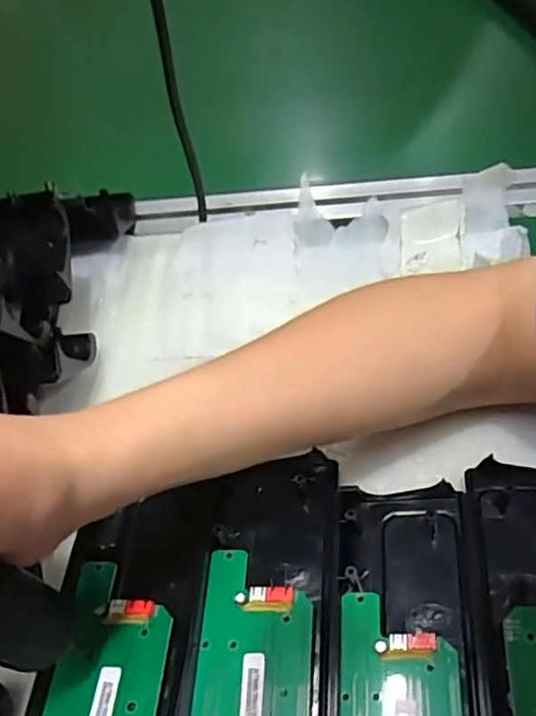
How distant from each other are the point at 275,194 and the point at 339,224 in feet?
0.227

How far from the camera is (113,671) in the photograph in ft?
0.929

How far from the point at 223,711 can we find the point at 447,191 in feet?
1.292

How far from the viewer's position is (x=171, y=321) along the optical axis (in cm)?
43.5

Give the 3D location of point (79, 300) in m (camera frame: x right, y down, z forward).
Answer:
(-0.129, -0.036, 0.458)

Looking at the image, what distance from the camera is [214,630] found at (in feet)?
0.944

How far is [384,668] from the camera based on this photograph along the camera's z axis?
258mm

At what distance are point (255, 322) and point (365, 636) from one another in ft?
0.730

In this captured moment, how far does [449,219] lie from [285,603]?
300 millimetres

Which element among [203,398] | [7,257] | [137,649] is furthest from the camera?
[7,257]

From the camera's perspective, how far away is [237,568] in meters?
0.304

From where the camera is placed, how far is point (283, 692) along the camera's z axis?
26.1 cm

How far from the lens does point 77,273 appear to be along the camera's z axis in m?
0.475

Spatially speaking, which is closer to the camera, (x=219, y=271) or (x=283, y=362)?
(x=283, y=362)

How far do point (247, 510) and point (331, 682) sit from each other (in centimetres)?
10.2

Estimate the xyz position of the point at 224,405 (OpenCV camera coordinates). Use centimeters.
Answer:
(-1.6, 2.0, 23.9)

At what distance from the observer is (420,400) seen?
28.2cm

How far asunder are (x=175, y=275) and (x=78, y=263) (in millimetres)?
75

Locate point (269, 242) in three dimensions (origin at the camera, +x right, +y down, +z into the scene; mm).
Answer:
(4, -78, 456)

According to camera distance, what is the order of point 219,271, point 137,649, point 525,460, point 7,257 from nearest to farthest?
1. point 137,649
2. point 525,460
3. point 7,257
4. point 219,271

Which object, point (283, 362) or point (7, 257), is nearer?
point (283, 362)

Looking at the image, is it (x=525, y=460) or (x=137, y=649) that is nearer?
(x=137, y=649)

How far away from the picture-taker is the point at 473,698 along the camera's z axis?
24.7 cm
